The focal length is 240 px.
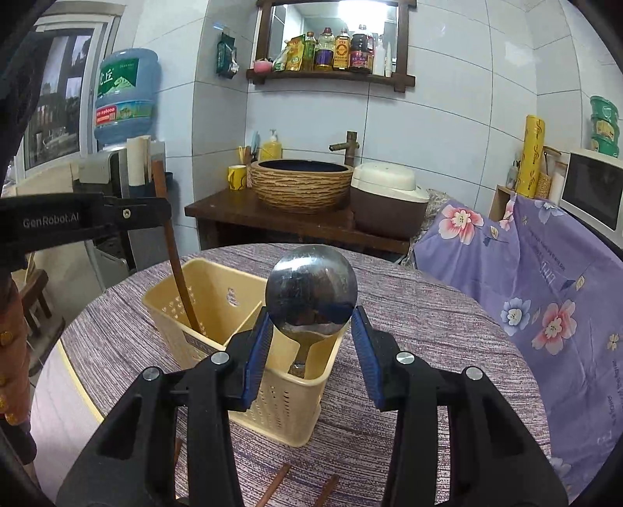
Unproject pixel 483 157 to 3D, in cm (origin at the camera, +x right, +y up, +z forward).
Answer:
(79.4, 43.7, 84.5)

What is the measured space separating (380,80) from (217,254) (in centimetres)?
91.7

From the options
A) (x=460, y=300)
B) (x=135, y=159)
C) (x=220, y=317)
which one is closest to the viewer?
(x=220, y=317)

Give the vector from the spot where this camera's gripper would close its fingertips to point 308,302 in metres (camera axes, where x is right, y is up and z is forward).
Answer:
(-0.003, 0.012, -0.017)

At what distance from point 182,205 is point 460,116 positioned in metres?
1.27

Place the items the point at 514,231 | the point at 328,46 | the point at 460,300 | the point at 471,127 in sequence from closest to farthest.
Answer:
the point at 460,300, the point at 514,231, the point at 328,46, the point at 471,127

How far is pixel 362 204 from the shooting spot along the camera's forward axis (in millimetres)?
639

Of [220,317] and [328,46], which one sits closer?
[220,317]

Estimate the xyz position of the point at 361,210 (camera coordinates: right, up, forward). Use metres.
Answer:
(0.137, 0.115, 0.651)

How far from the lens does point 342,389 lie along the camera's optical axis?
249mm

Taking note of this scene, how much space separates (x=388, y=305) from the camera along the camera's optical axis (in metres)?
0.39

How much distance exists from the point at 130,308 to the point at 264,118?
1.04m

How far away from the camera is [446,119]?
82.5 cm

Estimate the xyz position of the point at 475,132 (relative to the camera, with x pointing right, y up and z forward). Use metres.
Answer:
(0.743, 0.542, 0.807)

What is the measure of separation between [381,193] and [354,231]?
14.4 centimetres

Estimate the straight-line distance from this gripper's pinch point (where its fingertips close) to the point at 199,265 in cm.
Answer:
12.0

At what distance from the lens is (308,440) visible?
0.19 meters

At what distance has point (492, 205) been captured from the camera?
3.021 feet

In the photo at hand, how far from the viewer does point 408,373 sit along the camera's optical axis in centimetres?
6.7

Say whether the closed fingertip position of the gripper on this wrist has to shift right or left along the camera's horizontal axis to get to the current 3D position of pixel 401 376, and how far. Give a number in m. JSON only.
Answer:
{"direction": "right", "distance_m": 0.029}

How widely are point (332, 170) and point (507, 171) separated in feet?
2.86

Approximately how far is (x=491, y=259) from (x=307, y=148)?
89.6 cm

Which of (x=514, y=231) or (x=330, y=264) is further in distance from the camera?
(x=514, y=231)

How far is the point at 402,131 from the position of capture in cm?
91.2

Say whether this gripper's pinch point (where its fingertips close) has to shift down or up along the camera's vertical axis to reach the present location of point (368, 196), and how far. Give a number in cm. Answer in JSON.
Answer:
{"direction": "up", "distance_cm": 18.2}

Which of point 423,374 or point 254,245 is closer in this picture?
point 423,374

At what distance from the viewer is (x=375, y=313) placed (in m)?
0.37
